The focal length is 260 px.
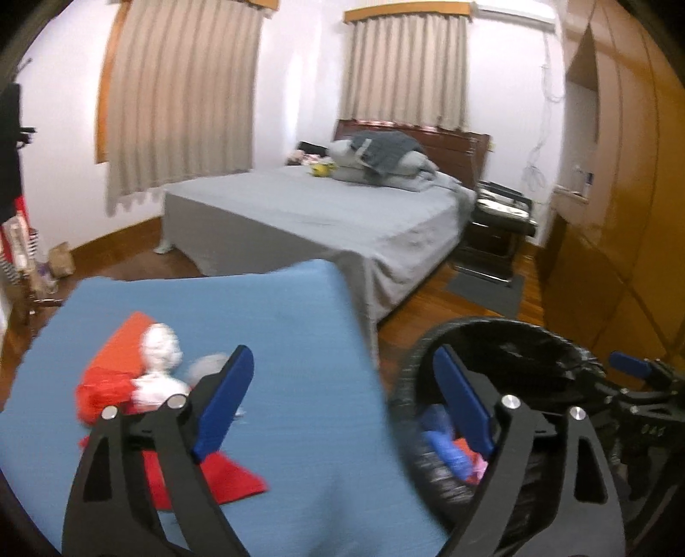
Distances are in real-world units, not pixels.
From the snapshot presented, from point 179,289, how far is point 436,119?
2640 mm

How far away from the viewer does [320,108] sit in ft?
9.30

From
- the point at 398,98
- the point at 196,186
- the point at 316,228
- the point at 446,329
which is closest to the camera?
the point at 446,329

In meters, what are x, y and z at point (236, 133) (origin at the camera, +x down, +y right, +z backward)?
(-1.491, -1.105, -2.196)

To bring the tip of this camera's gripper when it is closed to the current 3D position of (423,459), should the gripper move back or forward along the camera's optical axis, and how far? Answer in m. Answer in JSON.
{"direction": "forward", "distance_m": 0.042}

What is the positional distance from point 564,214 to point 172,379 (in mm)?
2084

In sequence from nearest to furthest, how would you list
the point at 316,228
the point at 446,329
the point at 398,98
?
the point at 446,329 → the point at 316,228 → the point at 398,98

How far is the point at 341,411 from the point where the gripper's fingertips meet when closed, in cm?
14.1

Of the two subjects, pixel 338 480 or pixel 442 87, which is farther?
pixel 442 87

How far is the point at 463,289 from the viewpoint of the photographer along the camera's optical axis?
1479 millimetres

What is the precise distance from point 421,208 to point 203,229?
3.801 ft

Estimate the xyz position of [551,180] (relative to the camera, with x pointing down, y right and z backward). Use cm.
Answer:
(-91.8, 188.1, -172.7)

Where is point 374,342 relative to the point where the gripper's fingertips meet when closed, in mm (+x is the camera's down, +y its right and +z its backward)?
(168, 97, -716)

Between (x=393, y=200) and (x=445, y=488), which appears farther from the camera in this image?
(x=393, y=200)

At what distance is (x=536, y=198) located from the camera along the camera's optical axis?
187.7 cm

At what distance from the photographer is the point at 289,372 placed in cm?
27.6

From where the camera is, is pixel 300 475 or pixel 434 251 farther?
pixel 434 251

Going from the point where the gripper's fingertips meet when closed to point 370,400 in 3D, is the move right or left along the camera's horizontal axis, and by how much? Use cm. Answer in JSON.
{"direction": "right", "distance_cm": 2.6}

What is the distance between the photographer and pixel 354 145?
1.66 m

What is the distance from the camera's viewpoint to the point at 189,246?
1.47 m

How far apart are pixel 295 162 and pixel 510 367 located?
3.17m

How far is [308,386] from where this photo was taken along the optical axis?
260 mm

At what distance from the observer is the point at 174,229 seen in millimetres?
1571

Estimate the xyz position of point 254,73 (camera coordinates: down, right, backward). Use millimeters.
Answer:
(-2155, -942, -1990)

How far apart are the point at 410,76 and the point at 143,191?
2.77 metres

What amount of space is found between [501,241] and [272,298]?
2092mm

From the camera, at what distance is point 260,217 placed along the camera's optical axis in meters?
0.97
